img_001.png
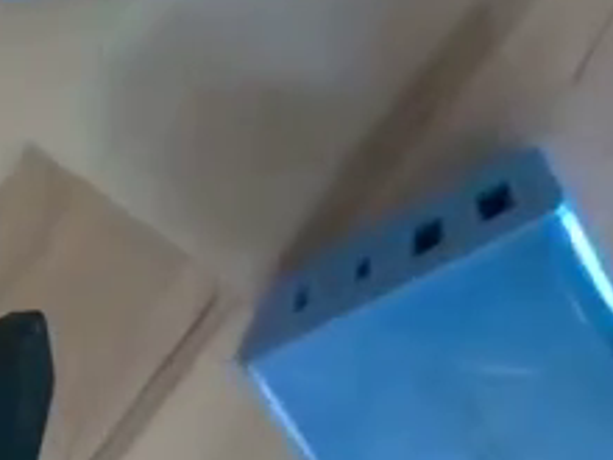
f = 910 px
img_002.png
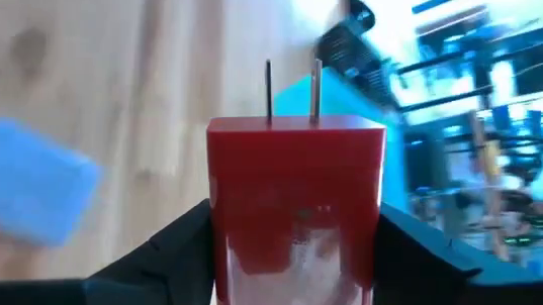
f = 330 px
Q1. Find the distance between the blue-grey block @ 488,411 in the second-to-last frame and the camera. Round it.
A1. Depth: 11 centimetres.

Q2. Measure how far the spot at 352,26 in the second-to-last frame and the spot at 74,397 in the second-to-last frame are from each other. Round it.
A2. Roughly 7 centimetres in a straight line.

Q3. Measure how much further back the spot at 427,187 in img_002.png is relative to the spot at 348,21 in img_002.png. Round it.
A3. Around 214 centimetres, I think.

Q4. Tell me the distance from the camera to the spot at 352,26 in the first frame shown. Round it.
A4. Somewhere near 12 centimetres.

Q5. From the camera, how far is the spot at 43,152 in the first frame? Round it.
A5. About 13 centimetres.

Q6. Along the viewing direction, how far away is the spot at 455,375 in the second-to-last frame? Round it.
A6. That's 11 centimetres.

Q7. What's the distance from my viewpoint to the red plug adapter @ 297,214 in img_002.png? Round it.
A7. That's 9 centimetres.

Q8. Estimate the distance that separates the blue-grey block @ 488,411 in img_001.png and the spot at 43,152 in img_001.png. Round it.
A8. Approximately 7 centimetres.

